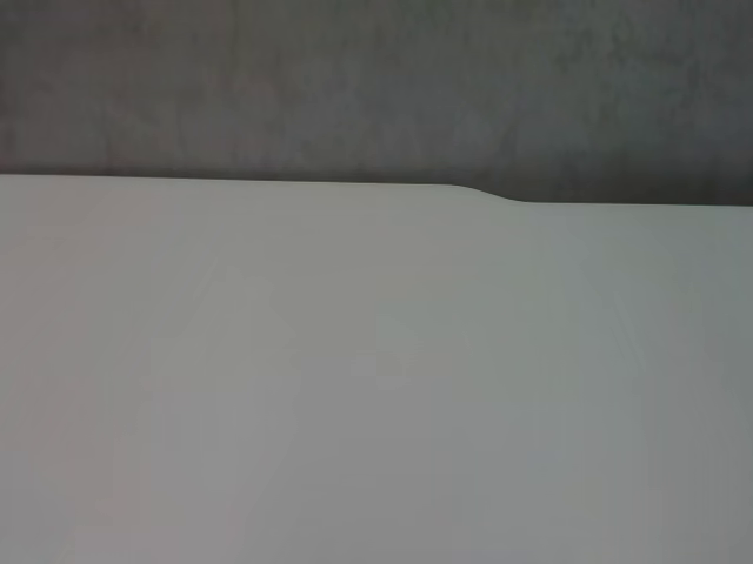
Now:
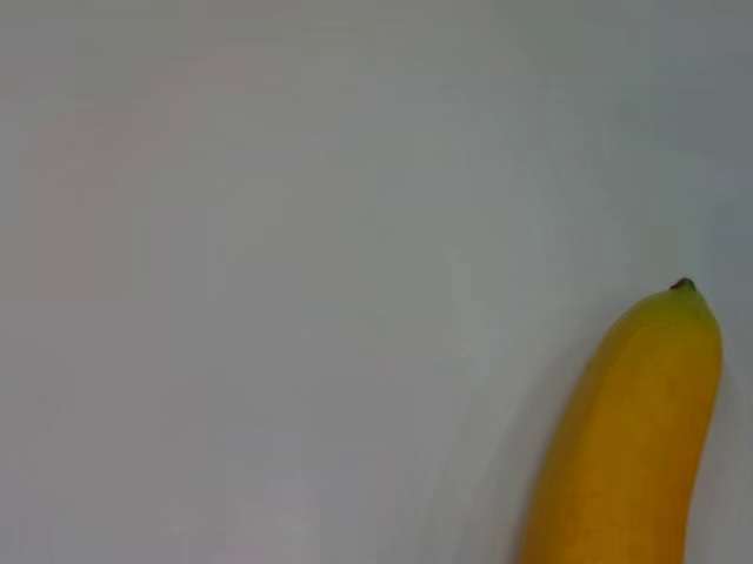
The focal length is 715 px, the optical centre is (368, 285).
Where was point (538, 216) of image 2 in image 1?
[718, 486]
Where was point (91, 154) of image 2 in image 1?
[337, 396]
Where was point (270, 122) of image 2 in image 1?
[478, 380]
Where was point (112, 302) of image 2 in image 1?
[356, 528]
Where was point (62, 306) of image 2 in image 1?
[317, 527]
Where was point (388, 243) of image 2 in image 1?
[586, 498]
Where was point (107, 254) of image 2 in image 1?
[352, 484]
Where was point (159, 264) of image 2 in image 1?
[393, 498]
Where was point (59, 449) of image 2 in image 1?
out of view
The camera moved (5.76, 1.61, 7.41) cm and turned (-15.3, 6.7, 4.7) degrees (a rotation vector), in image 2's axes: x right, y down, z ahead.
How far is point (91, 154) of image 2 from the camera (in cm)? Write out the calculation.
Same point in image 1: (337, 396)
Lens distortion: small
Corrected for the turn = (337, 396) rotated by (15.3, -6.7, -4.7) degrees = (254, 210)
Shift in x = 254 - 91 = 163 px
Pixels from centre = 254 - 368 = -114 px
Depth = (focal length · move right - pixels from centre · move ahead) / shift = (715 · 5.76 - (-114) · 7.41) / 163 = (4118.4 - (-844.74)) / 163 = 4963.14 / 163 = 30.4 cm
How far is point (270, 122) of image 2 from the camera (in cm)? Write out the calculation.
Same point in image 1: (478, 380)
Lens distortion: small
Corrected for the turn = (478, 380) rotated by (15.3, -6.7, -4.7) degrees = (393, 182)
Shift in x = 393 - 270 = 123 px
Pixels from centre = 393 - 368 = 25 px
Depth = (focal length · move right - pixels from centre · move ahead) / shift = (715 · 5.76 - 25 · 7.41) / 123 = (4118.4 - 185.25) / 123 = 3933.15 / 123 = 32.0 cm
